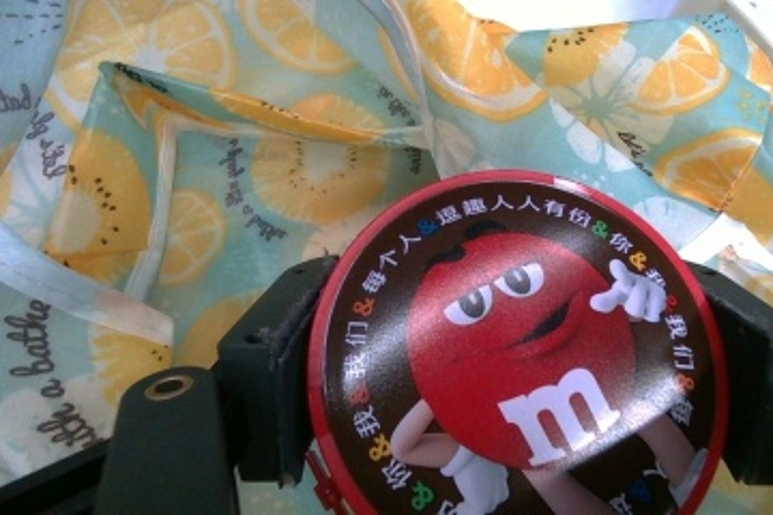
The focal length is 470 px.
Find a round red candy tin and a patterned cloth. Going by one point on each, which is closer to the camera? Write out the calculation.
Round red candy tin: at (516, 380), depth ≈ 6.2 cm
Patterned cloth: at (273, 125), depth ≈ 13.1 cm
Comparison: 6.2 < 13.1
Closer to the camera: round red candy tin
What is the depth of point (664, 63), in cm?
12.9
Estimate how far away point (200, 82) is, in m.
0.149
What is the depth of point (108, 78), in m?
0.123
